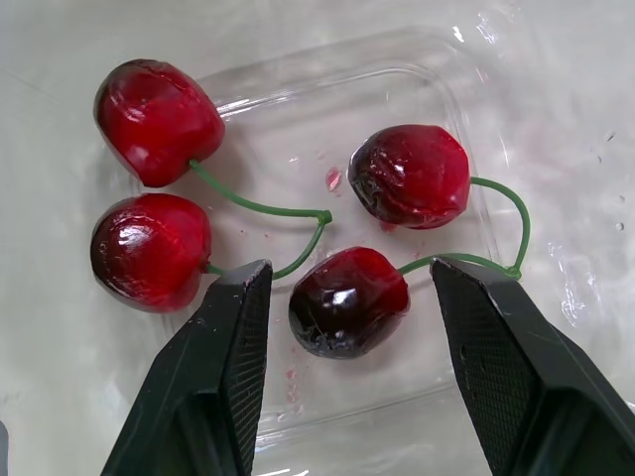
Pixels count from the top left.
1. Estimate how far pixel (34, 188) lies from pixel (470, 151) in the physical scene. Answer in centimeters. Spell it out.
Thirteen centimetres
2. Pixel (481, 410) further away than pixel (470, 151)?
No
3. What's the depth to pixel (194, 19) in centimeters? Spell it out.
Twelve centimetres
4. I'd like the distance from the camera to pixel (609, 72). Answer in centimeters. Spell it out.
Twelve centimetres
5. please estimate depth for pixel (363, 427)
Answer in centimeters. Spell it out.
Twelve centimetres
